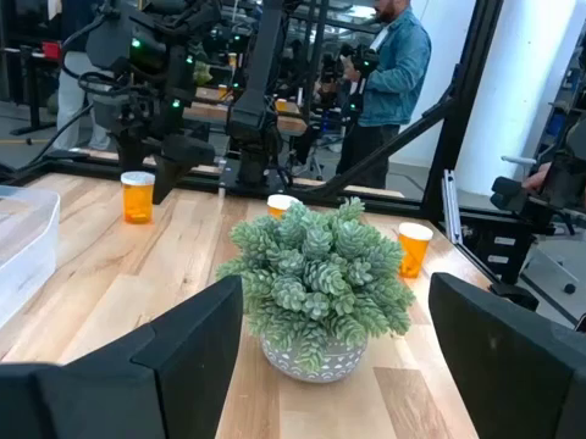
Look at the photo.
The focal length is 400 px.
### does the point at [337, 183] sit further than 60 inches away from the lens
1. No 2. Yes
1

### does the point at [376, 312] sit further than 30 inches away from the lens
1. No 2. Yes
1

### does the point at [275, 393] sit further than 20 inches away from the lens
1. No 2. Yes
1

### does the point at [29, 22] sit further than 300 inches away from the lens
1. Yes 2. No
2

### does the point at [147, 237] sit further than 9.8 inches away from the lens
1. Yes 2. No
1

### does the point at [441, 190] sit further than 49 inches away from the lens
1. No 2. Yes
1

